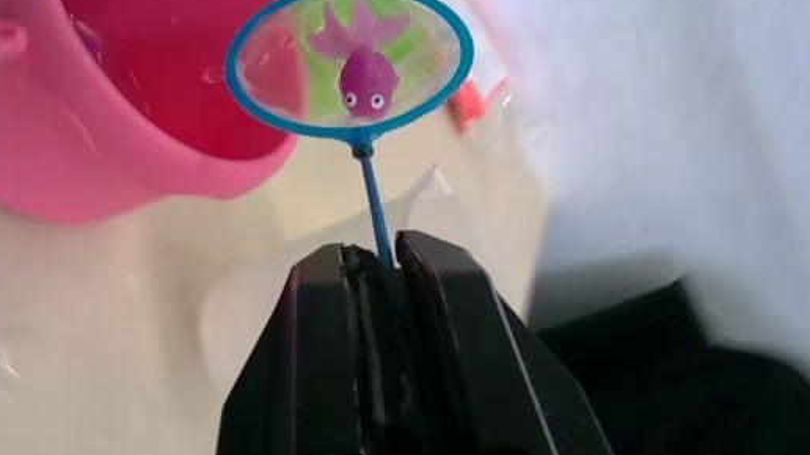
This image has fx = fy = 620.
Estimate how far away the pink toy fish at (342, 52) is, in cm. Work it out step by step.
Actual size ≈ 2.8 cm
Endpoints: (307, 40), (392, 69)
Size in pixels = √((392 − 307)² + (69 − 40)²) = 90 px
Depth = focal length × actual size ÷ size in pixels = 620 × 2.8 ÷ 90 = 19.3 cm
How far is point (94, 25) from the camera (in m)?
0.238
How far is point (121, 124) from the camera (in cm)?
16.4
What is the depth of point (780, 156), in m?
0.681
